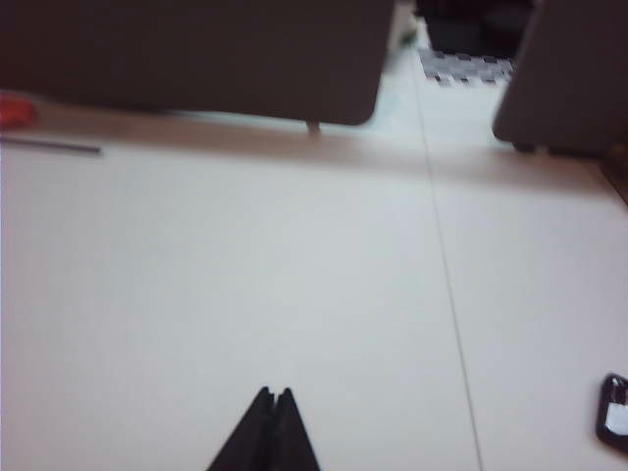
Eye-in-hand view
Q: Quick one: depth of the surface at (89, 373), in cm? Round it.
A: The camera sees the surface at (89, 373) at a depth of 43 cm.
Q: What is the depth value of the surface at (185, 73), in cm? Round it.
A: Relative to the camera, the surface at (185, 73) sits at a depth of 72 cm.
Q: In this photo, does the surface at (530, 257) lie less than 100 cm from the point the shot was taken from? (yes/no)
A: Yes
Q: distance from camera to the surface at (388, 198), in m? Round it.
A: Relative to the camera, the surface at (388, 198) sits at a depth of 0.67 m.
